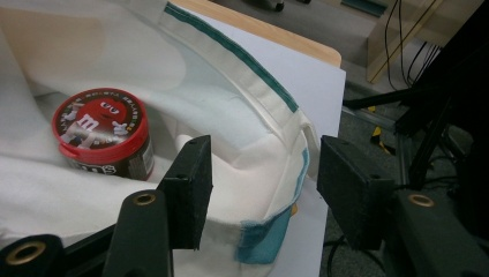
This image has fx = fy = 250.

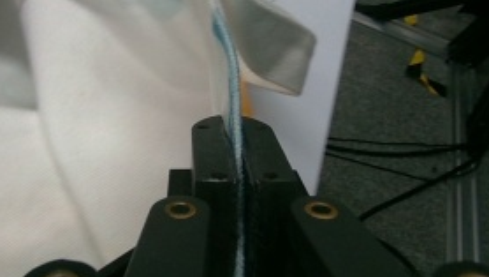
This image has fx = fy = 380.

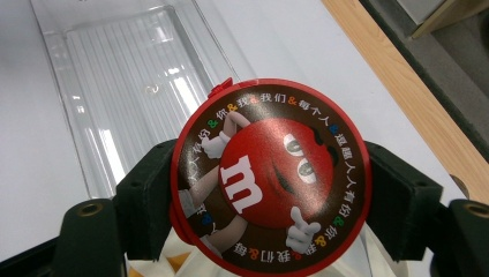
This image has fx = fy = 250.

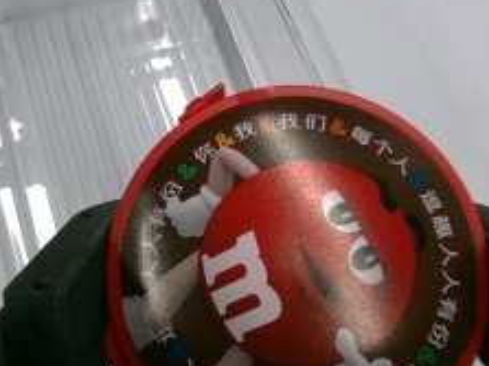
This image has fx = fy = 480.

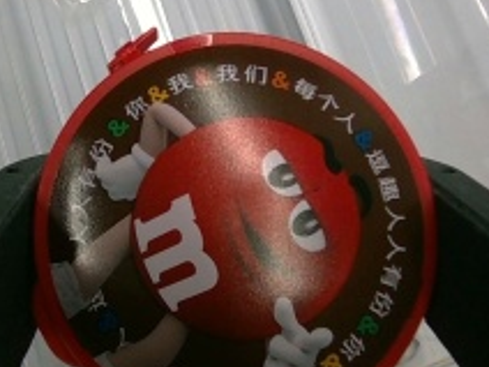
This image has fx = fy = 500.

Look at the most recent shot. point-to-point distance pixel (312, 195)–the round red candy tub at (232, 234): 1.5 centimeters.
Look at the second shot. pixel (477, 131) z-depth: 111.1 centimeters.
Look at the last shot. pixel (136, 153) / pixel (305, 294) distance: 3.5 centimeters.
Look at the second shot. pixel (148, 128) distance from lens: 13.8 centimeters.
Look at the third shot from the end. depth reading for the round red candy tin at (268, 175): 8.0 centimeters.
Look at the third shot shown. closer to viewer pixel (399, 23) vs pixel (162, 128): Pixel (162, 128).
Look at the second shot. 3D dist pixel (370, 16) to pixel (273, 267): 131.3 centimeters.
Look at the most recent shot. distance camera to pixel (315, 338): 8.2 centimeters.
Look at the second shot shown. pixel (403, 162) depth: 104.8 centimeters.
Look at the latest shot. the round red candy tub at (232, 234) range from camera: 8.0 centimeters.
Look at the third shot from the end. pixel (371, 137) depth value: 33.4 centimeters.
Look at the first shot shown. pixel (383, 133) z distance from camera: 127.3 centimeters.
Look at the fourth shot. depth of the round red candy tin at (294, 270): 8.0 centimeters.
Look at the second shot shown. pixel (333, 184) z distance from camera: 96.5 centimeters.
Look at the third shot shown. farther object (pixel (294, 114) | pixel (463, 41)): Pixel (463, 41).
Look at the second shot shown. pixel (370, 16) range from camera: 126.4 centimeters.
